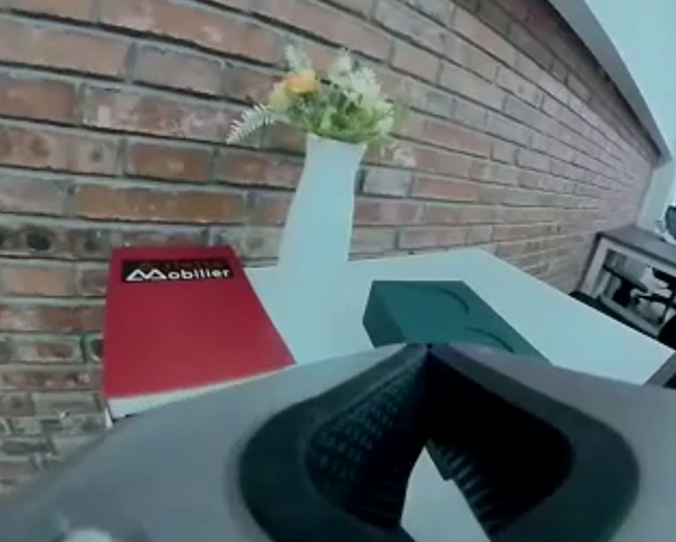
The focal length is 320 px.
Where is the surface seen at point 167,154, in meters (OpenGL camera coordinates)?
(-0.231, 0.141, -0.406)

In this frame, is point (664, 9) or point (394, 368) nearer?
point (394, 368)

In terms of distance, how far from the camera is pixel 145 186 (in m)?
0.415

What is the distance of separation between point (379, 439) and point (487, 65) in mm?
742

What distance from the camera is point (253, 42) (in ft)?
1.223

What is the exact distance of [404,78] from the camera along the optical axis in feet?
1.632

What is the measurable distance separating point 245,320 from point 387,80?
0.430 m

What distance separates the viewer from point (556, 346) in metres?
0.467

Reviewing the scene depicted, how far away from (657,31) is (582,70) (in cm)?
48.2

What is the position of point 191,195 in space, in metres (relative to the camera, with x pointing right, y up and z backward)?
(-0.208, 0.097, -0.449)

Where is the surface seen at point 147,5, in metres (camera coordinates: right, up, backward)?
(-0.249, 0.293, -0.297)

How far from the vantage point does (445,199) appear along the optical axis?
0.699 m

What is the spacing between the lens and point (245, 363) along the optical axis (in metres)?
0.320

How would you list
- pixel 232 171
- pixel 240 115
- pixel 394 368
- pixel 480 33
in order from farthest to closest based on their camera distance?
pixel 480 33, pixel 232 171, pixel 240 115, pixel 394 368

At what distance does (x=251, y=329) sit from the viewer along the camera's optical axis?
0.365 meters

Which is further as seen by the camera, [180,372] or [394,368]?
[180,372]

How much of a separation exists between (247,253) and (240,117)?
21.1cm

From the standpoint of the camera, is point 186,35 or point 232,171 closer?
point 186,35

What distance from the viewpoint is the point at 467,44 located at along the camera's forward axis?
1.676 feet

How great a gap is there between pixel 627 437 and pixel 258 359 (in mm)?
316

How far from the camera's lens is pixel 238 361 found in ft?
1.050

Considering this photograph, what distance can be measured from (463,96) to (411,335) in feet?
1.702

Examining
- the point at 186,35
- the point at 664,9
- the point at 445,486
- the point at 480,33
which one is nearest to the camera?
the point at 445,486
